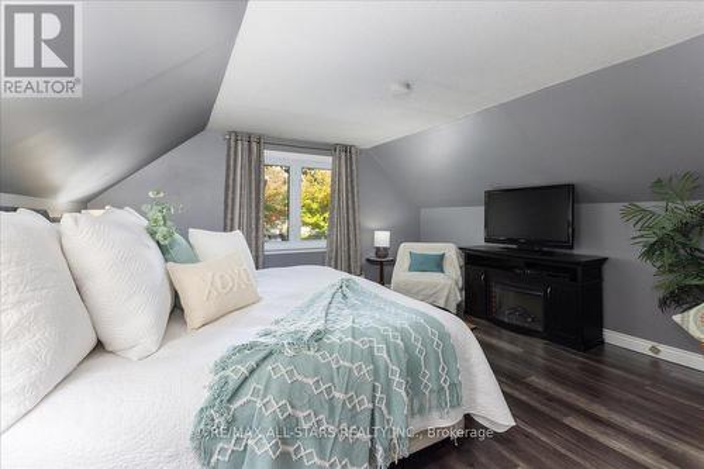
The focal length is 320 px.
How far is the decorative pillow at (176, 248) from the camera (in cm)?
184.9
